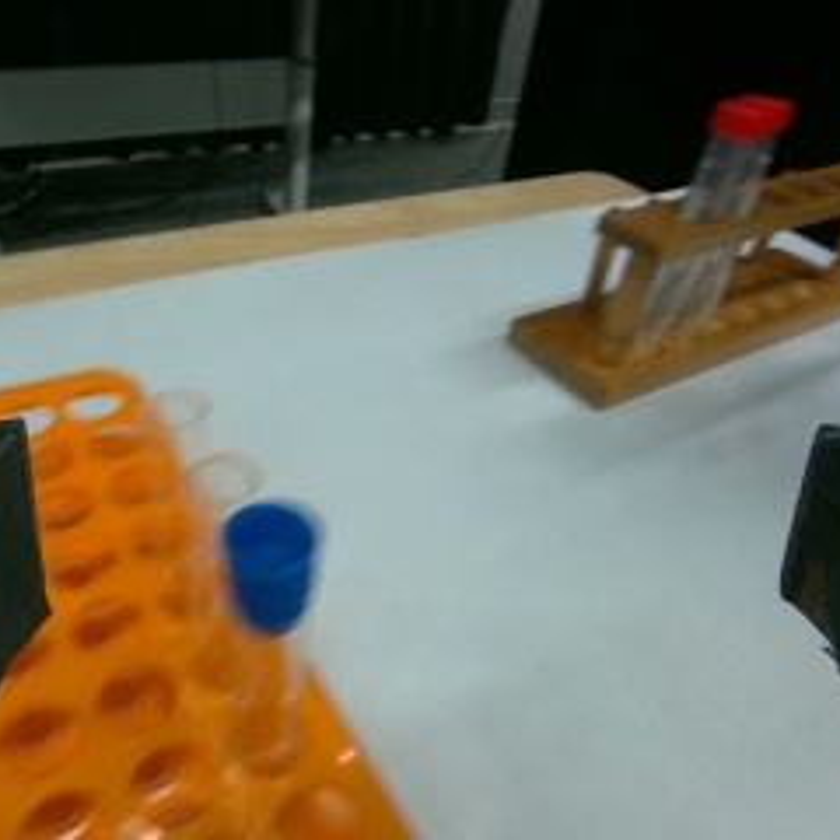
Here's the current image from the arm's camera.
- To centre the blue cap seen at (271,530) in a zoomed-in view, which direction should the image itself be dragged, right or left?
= right
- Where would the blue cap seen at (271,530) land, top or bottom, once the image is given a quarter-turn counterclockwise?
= bottom
